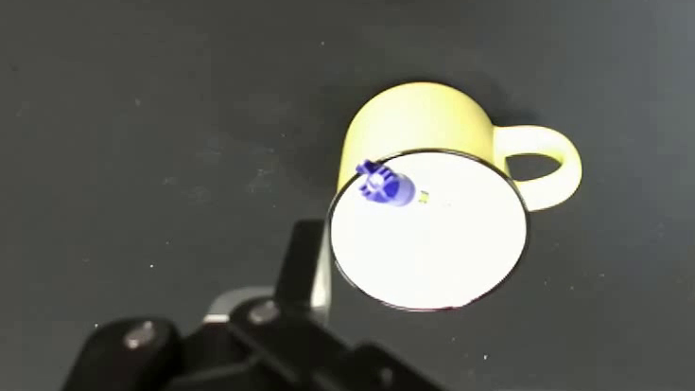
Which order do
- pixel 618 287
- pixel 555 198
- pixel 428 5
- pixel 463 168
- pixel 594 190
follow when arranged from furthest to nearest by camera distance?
pixel 618 287
pixel 594 190
pixel 428 5
pixel 555 198
pixel 463 168

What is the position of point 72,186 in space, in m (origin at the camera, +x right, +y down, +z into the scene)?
(-0.163, -0.006, 0.424)

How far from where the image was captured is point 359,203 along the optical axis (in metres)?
0.315

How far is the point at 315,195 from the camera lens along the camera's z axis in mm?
419

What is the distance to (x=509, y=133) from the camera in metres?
0.363

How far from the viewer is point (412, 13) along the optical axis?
0.352 meters

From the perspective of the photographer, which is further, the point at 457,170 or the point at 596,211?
the point at 596,211

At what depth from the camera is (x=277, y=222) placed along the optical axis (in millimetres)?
432

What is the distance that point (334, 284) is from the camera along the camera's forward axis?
1.506ft

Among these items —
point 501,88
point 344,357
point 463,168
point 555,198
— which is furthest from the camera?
point 501,88

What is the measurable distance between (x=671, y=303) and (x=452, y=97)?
0.742 ft

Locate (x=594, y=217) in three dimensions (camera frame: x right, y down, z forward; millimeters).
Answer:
(151, 13, 418)

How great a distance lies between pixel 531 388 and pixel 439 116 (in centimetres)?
26.9

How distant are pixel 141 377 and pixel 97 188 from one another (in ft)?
1.135

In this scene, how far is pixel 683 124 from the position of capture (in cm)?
37.9

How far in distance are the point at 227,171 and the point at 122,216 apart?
76 millimetres

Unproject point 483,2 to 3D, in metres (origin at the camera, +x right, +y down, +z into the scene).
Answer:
(0.070, -0.099, 0.346)

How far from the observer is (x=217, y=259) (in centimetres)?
45.1

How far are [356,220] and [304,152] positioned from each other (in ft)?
0.311

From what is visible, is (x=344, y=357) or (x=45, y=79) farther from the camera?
(x=45, y=79)

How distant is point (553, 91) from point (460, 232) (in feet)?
0.354

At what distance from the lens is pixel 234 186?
41.8cm

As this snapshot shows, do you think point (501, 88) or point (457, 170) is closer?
point (457, 170)
